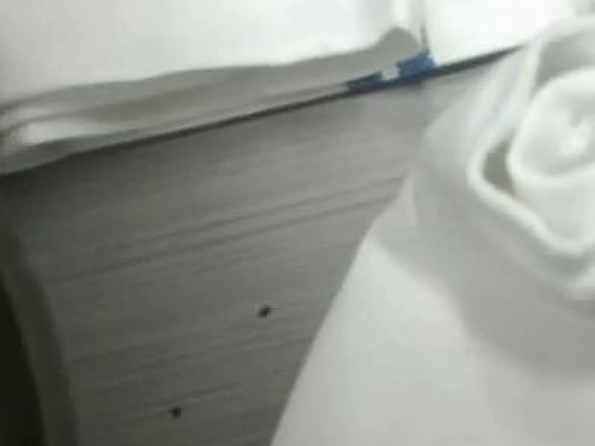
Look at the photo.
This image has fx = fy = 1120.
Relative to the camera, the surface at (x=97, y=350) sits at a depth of 31.6 centimeters.
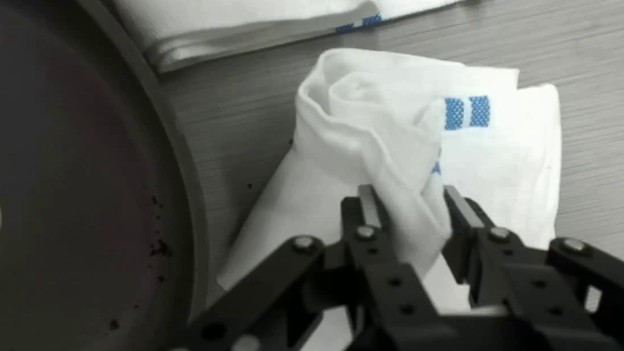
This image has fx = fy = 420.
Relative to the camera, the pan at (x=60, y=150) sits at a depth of 23.5 centimeters.
